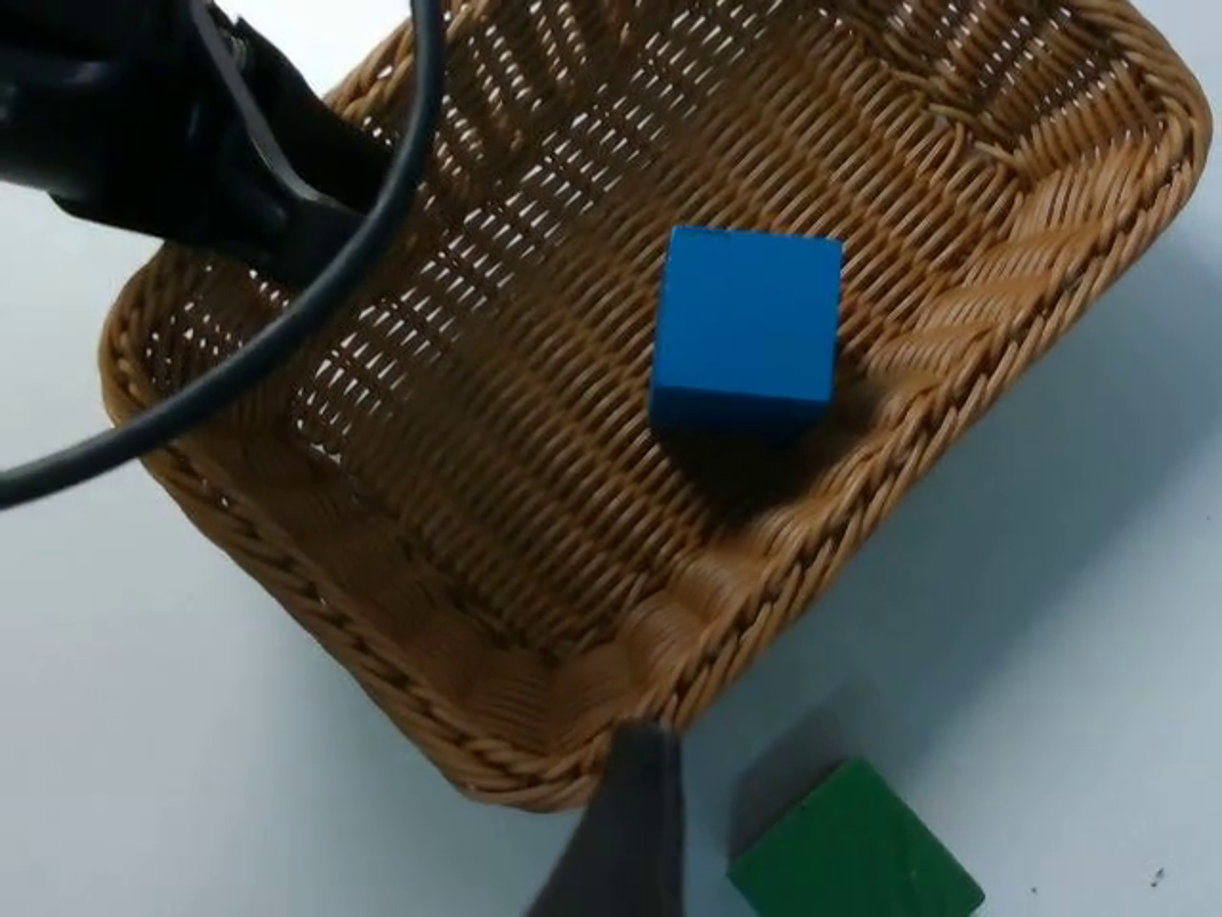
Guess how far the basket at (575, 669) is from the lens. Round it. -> 36 centimetres
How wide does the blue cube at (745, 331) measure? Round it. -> 5 centimetres
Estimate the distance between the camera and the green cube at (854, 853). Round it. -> 31 centimetres
